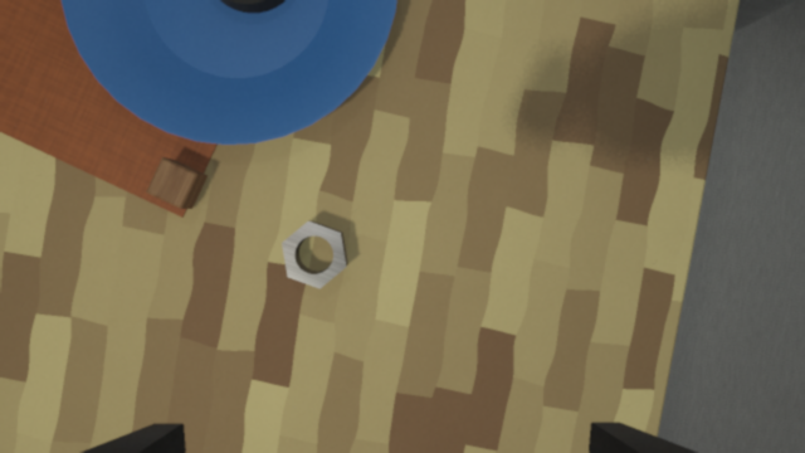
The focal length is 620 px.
fingertip plane to the nut located at (296, 262) (meters): 0.258
fingertip move to the block located at (176, 184) (L/R, U/D, F/B) (meters; positive means left and up and forward): (0.133, 0.015, 0.262)
point (175, 179) from gripper fingertips (meters): 0.295
point (679, 258) z-depth (meters): 0.426
point (76, 298) approach depth from the jaw tips (meters): 0.273
the nut located at (296, 262) L-R distance from jaws (meters; count left as positive): 0.059
gripper lateral delta to point (76, 298) (meters; count left as positive): 0.210
